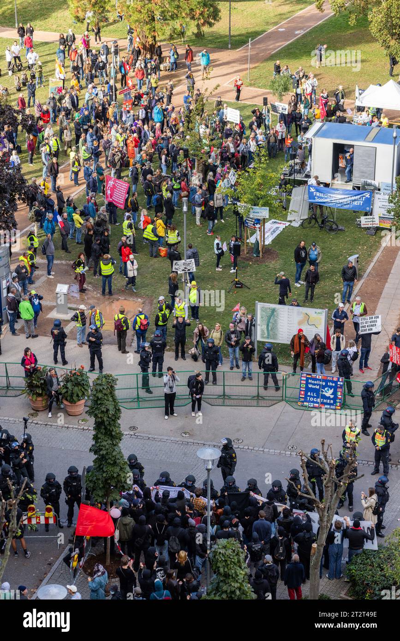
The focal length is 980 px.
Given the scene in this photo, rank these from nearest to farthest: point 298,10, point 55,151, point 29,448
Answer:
point 29,448 → point 55,151 → point 298,10

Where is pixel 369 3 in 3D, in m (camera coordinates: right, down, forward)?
(8.08, -15.09, 46.53)

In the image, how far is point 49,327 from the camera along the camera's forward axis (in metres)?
28.4

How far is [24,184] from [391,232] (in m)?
13.1

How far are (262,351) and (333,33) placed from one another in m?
33.5

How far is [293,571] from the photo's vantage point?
1762cm

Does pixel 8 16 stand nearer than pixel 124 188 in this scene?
No

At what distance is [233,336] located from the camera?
83.4 feet

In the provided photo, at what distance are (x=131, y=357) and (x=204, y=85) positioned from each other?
24.6 meters

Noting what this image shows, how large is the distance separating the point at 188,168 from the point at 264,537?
2057 cm

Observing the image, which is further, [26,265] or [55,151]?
[55,151]

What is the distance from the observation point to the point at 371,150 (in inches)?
1379

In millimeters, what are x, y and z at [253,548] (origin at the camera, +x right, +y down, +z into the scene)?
(971, 4177, 17906)

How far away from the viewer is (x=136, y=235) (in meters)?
33.9

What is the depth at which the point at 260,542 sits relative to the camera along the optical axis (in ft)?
59.4

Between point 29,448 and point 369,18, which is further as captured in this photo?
point 369,18

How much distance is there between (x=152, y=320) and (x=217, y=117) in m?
15.4

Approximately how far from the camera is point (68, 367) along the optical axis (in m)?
26.4

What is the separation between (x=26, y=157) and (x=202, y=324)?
1679 centimetres

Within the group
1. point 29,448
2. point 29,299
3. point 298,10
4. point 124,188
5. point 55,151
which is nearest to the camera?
point 29,448

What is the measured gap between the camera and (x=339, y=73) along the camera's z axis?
4831 cm

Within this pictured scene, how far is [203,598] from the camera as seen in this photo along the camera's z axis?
15.6m
